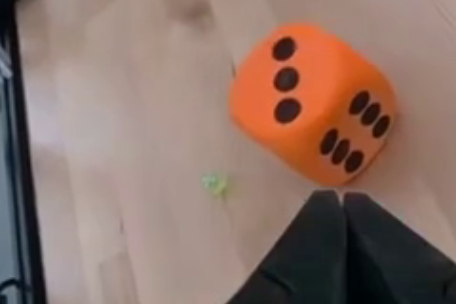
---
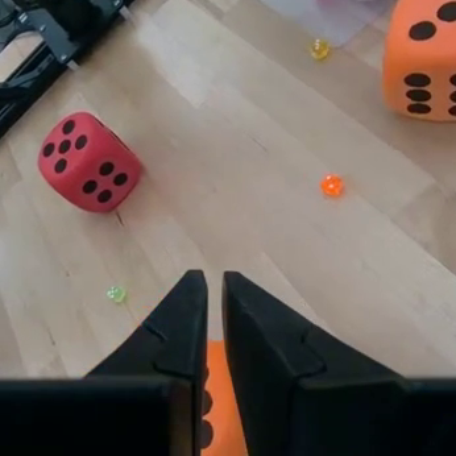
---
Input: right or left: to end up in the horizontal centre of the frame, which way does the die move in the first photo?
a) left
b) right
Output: a
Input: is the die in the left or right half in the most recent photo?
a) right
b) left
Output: b
